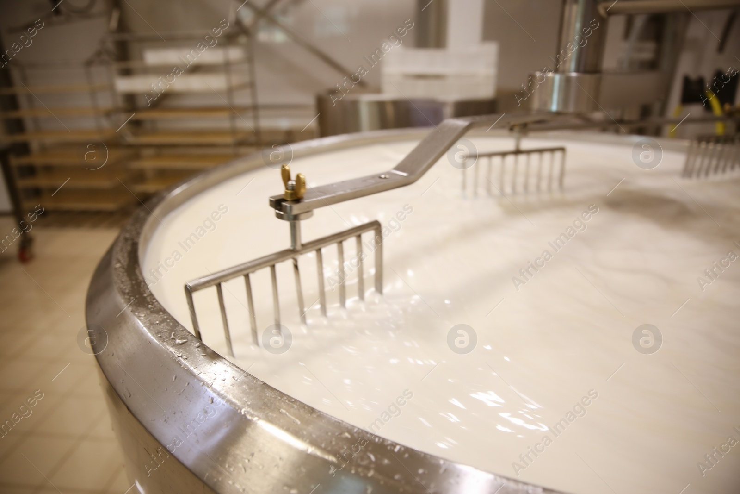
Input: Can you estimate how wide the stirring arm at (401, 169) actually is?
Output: roughly 4.6 centimetres
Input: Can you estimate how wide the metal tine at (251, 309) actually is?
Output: roughly 1.1 centimetres
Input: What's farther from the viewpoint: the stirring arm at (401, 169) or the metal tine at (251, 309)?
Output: I think the stirring arm.
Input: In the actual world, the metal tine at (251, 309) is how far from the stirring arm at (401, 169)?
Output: I'd say 38.3 centimetres.
